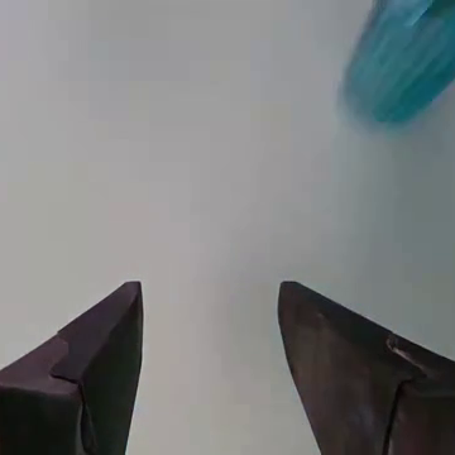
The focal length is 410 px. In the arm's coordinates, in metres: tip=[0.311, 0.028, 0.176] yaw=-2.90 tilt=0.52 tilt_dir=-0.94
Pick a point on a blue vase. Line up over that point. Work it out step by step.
Blue vase: pixel (426, 37)
Where the gripper would land: (245, 292)
Gap right in the picture ≈ 0.087 m
Gap up in the picture ≈ 0.111 m
Picture right, in the arm's axes = (cos(yaw), sin(yaw)) = (cos(-2.90), sin(-2.90)) = (-0.971, -0.239)
Picture up, in the arm's axes = (-sin(yaw), cos(yaw)) = (0.239, -0.971)
Move = gap right × picture right + gap up × picture up = 0.087 × (-0.971, -0.239) + 0.111 × (0.239, -0.971) = (-0.058, -0.129) m
Goal = tip + move = (0.311, 0.028) + (-0.058, -0.129) = (0.253, -0.101) m
Length of the move = √((-0.058)² + (-0.129)²) = 0.141 m
Lined up to begin with (within 0.02 m)? 0.141 ≥ 0.02, so no
